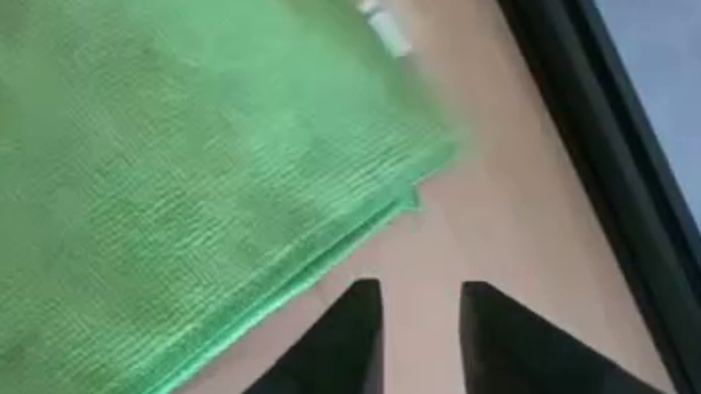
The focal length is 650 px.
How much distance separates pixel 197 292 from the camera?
0.18 meters

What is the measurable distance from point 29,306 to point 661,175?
20.5 cm

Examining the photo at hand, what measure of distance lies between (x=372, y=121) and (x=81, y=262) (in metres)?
0.10

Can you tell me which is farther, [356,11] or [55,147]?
[356,11]

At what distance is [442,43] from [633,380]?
16.4 cm

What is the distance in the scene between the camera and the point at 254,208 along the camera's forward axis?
0.628 ft

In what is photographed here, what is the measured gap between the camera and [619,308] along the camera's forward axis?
0.23 metres

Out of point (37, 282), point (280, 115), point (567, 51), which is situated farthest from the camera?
point (567, 51)

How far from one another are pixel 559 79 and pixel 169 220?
13.9 centimetres

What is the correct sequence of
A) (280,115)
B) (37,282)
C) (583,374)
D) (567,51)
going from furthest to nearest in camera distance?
(567,51)
(280,115)
(37,282)
(583,374)

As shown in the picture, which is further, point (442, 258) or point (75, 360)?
point (442, 258)

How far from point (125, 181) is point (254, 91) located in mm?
46

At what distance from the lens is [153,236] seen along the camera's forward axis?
181 mm

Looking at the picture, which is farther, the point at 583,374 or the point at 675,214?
the point at 675,214

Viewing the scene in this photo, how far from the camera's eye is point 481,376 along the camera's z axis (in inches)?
3.67

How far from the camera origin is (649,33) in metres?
1.31

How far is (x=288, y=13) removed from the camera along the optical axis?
20.3cm

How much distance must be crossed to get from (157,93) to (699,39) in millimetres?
1425

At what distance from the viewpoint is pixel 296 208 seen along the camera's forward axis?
7.70 inches

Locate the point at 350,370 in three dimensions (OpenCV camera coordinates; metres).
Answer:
(0.000, 0.020, 0.074)

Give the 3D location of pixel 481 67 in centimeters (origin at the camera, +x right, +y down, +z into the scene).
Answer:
(4.4, -4.4, 22.4)

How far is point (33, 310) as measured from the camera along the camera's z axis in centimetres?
16.8

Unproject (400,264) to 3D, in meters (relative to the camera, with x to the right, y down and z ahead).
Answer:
(0.016, 0.021, 0.204)
